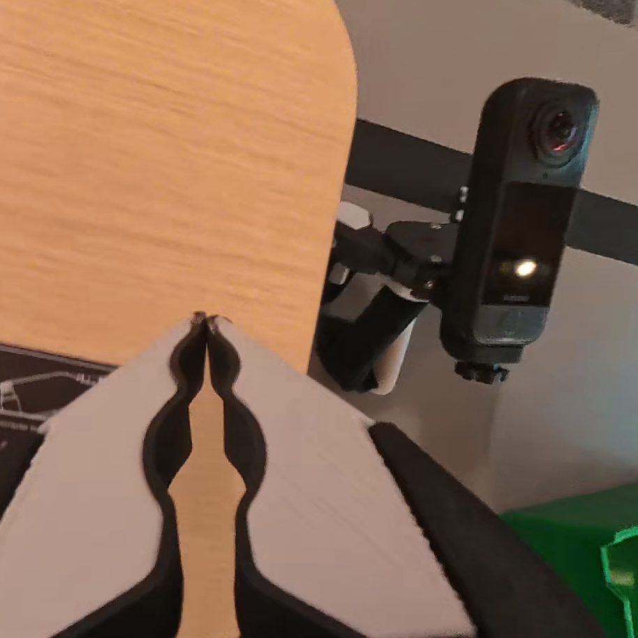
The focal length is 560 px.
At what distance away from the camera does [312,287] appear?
0.179 m

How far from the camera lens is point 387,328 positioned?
31.8 centimetres

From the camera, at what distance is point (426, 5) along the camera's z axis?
45.4 centimetres

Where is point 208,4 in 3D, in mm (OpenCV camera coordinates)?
(-34, -90, 171)

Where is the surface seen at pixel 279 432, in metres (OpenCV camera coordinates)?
(-0.007, 0.020, 0.095)

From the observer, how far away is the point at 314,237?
0.592ft

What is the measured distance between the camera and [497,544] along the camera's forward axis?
0.260ft

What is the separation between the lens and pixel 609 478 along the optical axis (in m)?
0.469

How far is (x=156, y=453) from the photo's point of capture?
8.6 cm

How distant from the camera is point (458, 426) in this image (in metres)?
0.417

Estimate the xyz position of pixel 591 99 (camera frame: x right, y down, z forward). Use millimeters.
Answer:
(108, -88, 270)

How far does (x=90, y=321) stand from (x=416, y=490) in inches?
4.10

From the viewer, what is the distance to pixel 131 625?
0.200 feet
